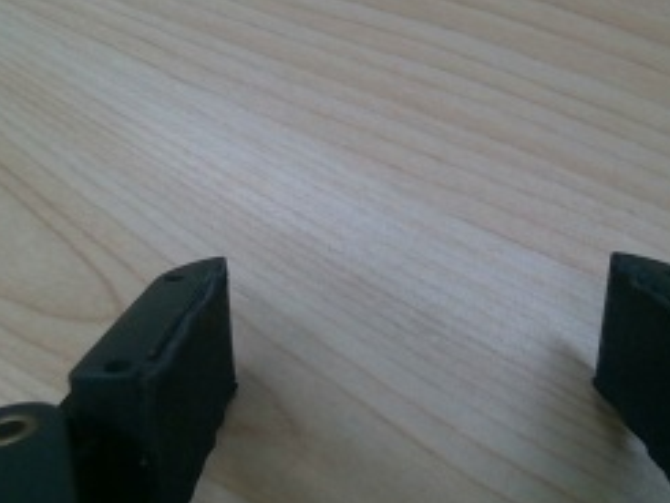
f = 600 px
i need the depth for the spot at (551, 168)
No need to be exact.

13 centimetres

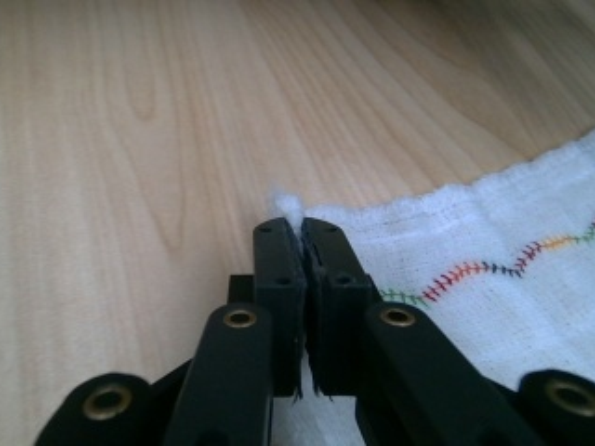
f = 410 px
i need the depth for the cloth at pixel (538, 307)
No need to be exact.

10 centimetres

